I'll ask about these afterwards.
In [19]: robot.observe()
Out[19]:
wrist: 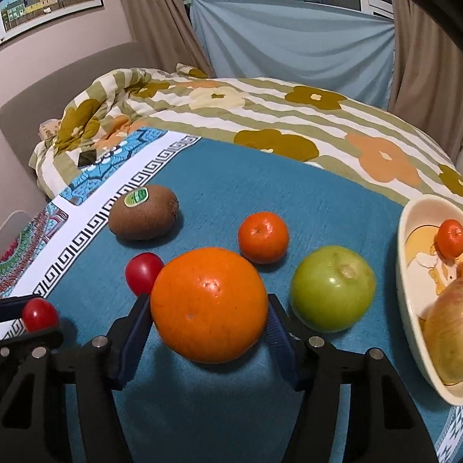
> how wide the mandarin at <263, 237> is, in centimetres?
The breadth of the mandarin at <263, 237> is about 4 cm.
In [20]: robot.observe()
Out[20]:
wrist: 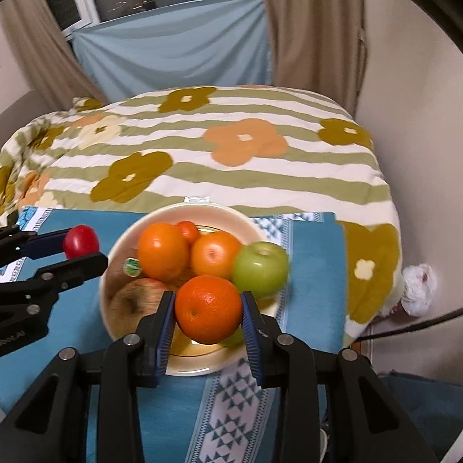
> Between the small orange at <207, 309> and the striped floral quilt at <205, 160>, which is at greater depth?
Of the two, the small orange at <207, 309> and the striped floral quilt at <205, 160>, the farther is the striped floral quilt.
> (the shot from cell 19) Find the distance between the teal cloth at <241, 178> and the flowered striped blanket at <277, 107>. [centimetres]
The teal cloth at <241, 178> and the flowered striped blanket at <277, 107> are 73 cm apart.
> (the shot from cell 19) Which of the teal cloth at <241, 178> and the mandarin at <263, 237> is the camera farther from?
Comparing how far the teal cloth at <241, 178> and the mandarin at <263, 237> are from the camera, the farther is the teal cloth.
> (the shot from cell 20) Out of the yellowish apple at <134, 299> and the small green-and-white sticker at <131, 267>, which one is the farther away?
Of the yellowish apple at <134, 299> and the small green-and-white sticker at <131, 267>, the more remote from the camera is the small green-and-white sticker.
